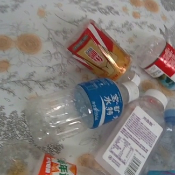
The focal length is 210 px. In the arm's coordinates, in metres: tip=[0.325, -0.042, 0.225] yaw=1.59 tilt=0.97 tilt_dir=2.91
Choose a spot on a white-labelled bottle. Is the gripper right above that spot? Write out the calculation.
White-labelled bottle: at (133, 143)
Going straight down, the gripper lands at: (45, 161)
Offset right in the picture: about 0.118 m
Offset up in the picture: about 0.023 m
Picture right, in the arm's axes = (cos(yaw), sin(yaw)) = (cos(1.59), sin(1.59)) = (-0.019, 1.000)
Picture up, in the arm's axes = (-sin(yaw), cos(yaw)) = (-1.000, -0.019)
Move = offset right * picture right + offset up * picture up = 0.118 * (-0.019, 1.000) + 0.023 * (-1.000, -0.019) = (-0.025, 0.118) m
New position = tip + move = (0.325, -0.042) + (-0.025, 0.118) = (0.300, 0.076) m
Length of the move = sqrt((-0.025)^2 + 0.118^2) = 0.121 m
Lined up (within 0.02 m)? 0.121 >= 0.02, so no
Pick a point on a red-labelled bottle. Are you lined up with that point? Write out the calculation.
Red-labelled bottle: at (98, 52)
Going straight down, the gripper lands at: (45, 161)
Offset right in the picture: about 0.063 m
Offset up in the picture: about 0.145 m
Picture right, in the arm's axes = (cos(yaw), sin(yaw)) = (cos(1.59), sin(1.59)) = (-0.019, 1.000)
Picture up, in the arm's axes = (-sin(yaw), cos(yaw)) = (-1.000, -0.019)
Move = offset right * picture right + offset up * picture up = 0.063 * (-0.019, 1.000) + 0.145 * (-1.000, -0.019) = (-0.146, 0.060) m
New position = tip + move = (0.325, -0.042) + (-0.146, 0.060) = (0.179, 0.018) m
Length of the move = sqrt((-0.146)^2 + 0.060^2) = 0.158 m
Lined up (within 0.02 m)? 0.158 >= 0.02, so no
